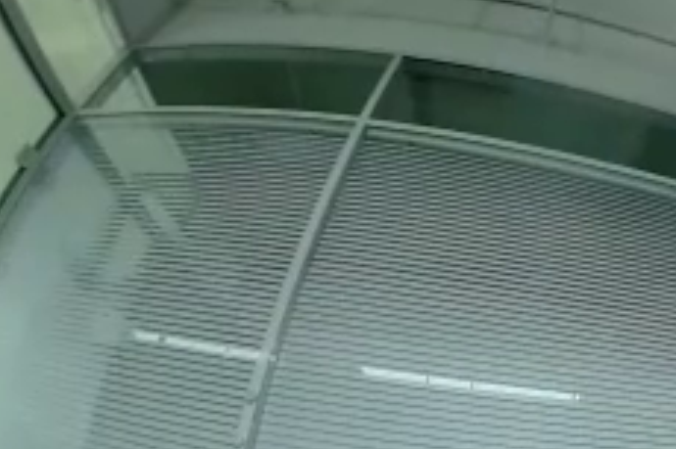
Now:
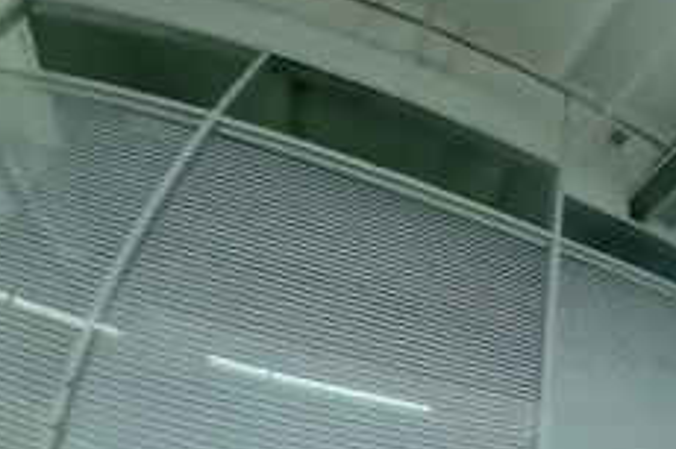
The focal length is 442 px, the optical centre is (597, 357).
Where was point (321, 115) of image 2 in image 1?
[456, 107]
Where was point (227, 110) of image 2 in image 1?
[371, 112]
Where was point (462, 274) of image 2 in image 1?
[643, 245]
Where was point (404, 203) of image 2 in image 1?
[569, 180]
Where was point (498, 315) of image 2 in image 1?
out of view
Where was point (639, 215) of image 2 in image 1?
out of view
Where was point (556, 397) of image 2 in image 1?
out of view
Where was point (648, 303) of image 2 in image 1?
out of view
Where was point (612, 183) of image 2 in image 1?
out of view
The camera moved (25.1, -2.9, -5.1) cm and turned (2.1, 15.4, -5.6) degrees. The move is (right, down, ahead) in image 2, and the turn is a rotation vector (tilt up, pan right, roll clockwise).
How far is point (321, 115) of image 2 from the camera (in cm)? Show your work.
Match in image 1: (456, 107)
Lens distortion: too large to triangulate
Estimated depth ≈ 132.9 cm
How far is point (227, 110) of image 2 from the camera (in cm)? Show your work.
Match in image 1: (371, 112)
Lens distortion: too large to triangulate
Estimated depth ≈ 111.5 cm
